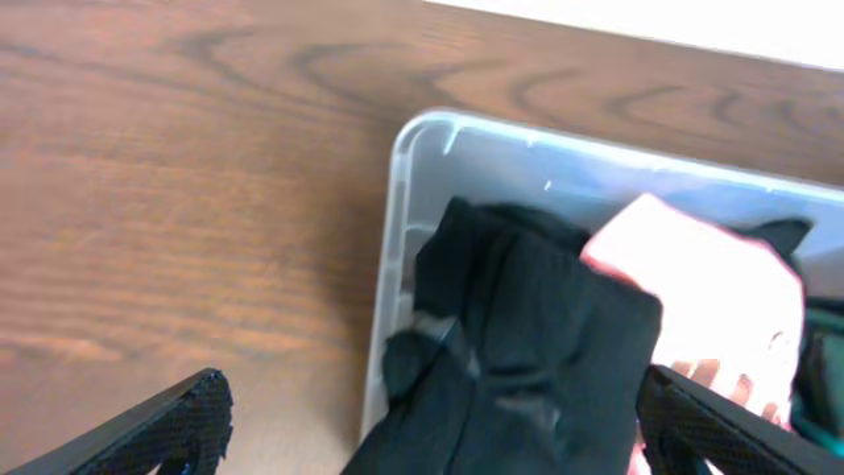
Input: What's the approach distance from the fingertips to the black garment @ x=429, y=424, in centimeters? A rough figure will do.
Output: ~5 cm
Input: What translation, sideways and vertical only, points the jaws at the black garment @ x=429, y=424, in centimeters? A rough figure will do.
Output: 0 cm right; 7 cm down
